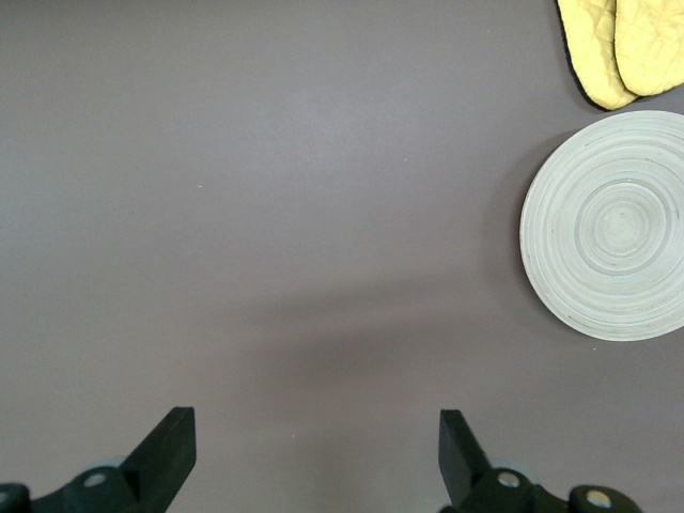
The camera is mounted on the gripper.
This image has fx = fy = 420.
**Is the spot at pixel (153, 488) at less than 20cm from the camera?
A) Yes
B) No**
A)

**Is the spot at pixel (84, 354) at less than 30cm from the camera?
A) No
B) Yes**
A)

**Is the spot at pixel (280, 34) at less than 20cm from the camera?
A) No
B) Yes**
A)

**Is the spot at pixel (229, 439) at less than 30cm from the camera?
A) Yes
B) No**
B)

